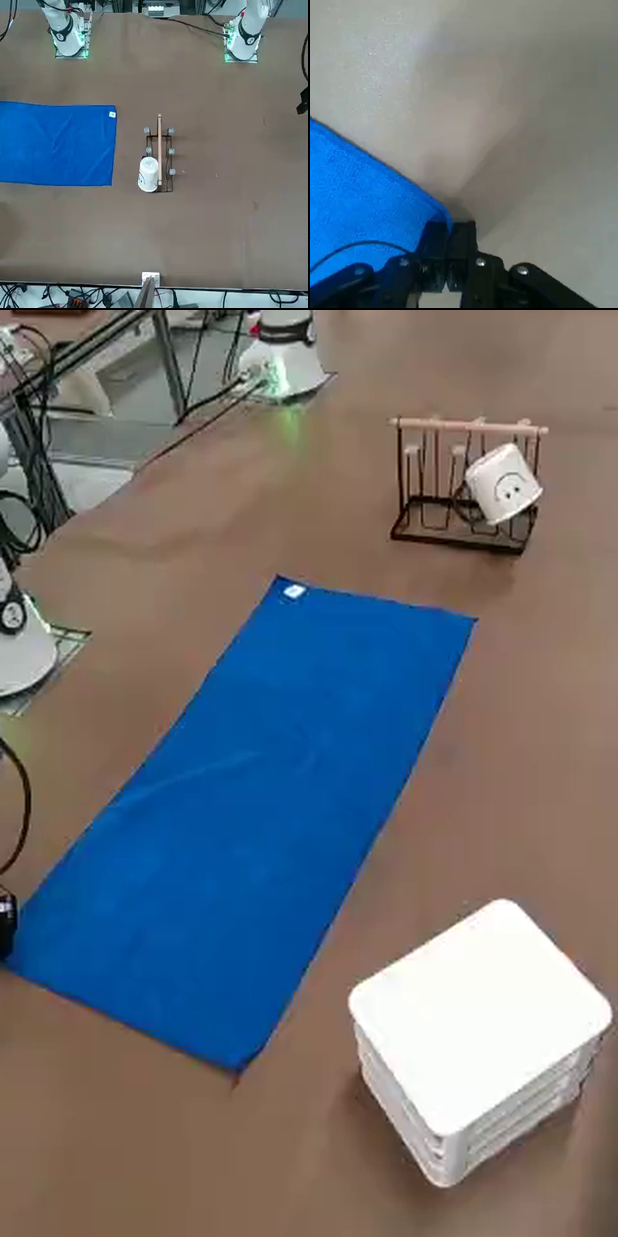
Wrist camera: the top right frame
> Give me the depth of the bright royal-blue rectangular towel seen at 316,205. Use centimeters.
The camera is 16.1 centimeters from the bright royal-blue rectangular towel seen at 316,205.
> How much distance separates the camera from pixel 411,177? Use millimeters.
155 millimeters.
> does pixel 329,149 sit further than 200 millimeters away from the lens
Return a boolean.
false
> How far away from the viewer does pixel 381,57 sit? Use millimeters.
The depth is 130 millimeters.
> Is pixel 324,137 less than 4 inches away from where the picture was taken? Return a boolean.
false
